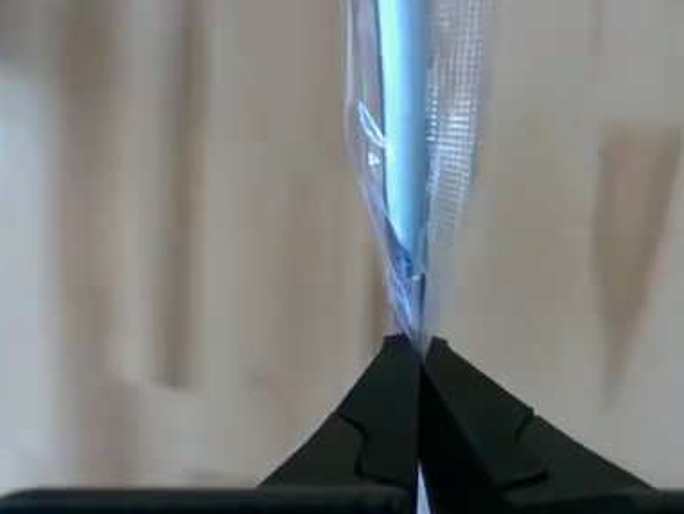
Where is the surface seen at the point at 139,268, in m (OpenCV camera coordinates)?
(-0.101, 0.006, 0.293)

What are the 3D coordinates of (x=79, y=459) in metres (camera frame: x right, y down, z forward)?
(-0.138, 0.107, 0.307)

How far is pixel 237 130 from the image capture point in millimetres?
276

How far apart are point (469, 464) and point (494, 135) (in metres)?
0.199

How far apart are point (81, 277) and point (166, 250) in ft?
0.170

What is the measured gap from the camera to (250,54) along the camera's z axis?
0.273 meters

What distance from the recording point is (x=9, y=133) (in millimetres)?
313

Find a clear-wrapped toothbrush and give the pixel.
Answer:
[412, 103]

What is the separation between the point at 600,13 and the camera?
230mm

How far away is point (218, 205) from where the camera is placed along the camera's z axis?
28.0 cm

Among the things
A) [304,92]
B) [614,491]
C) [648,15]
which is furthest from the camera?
[304,92]

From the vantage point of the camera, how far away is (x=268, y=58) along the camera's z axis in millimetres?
271

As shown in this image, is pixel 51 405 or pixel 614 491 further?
pixel 51 405

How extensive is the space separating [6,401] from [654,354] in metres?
0.324

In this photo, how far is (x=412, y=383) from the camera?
82 mm

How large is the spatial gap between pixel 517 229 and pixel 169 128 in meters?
0.171

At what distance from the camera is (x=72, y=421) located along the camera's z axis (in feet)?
1.009

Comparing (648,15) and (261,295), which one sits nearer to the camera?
(648,15)
